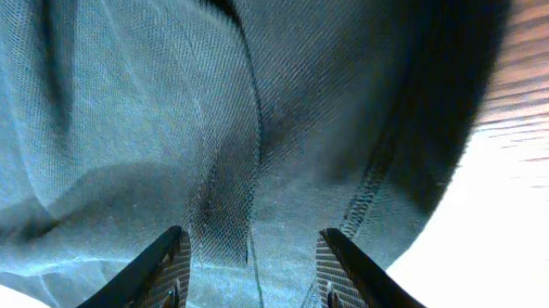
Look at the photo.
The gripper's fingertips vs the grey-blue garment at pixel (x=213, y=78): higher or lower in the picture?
lower
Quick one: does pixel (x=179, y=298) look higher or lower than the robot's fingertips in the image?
lower
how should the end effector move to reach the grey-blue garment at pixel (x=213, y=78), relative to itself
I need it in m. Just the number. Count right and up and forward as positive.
-0.010, +0.042, +0.017
